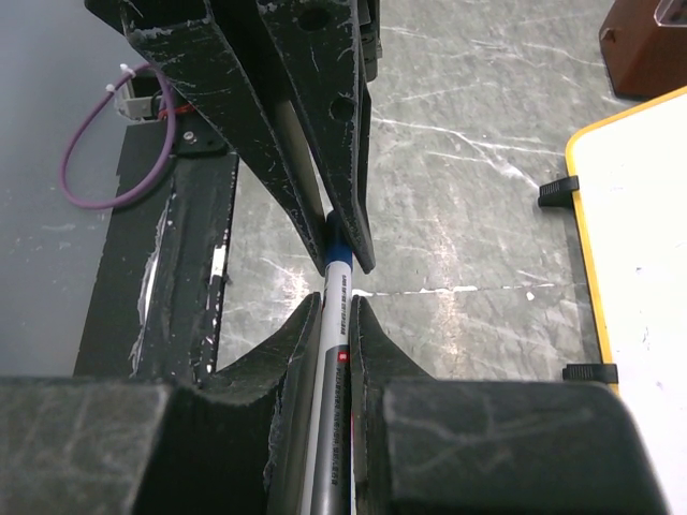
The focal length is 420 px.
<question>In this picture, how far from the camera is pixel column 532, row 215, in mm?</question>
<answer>about 367 mm</answer>
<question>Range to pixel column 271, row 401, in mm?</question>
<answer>about 66 mm</answer>
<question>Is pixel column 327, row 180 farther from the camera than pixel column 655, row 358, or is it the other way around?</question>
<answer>pixel column 655, row 358</answer>
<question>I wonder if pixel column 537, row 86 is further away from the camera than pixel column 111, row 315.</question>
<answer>yes</answer>
